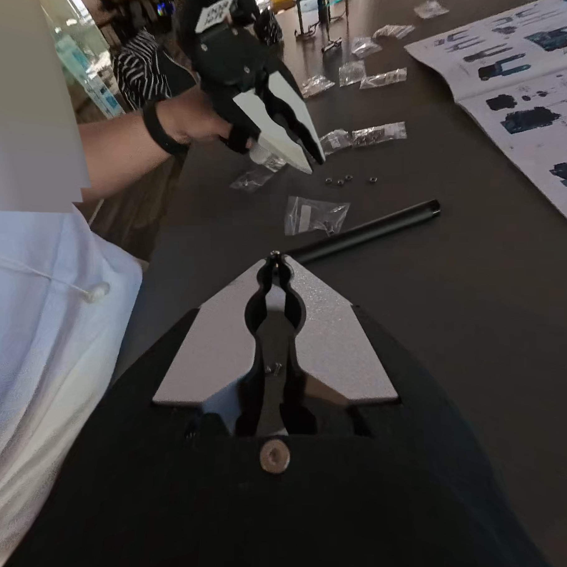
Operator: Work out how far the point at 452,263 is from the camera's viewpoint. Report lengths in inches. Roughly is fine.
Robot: 8
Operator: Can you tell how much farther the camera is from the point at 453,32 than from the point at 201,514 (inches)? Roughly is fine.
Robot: 14
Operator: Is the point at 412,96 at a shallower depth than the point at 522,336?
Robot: no
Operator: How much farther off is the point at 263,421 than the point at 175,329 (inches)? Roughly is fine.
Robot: 3
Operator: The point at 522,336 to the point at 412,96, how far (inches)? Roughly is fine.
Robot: 13
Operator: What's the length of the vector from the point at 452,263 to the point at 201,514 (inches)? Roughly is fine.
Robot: 9
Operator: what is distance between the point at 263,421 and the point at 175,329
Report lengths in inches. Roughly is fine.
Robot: 5
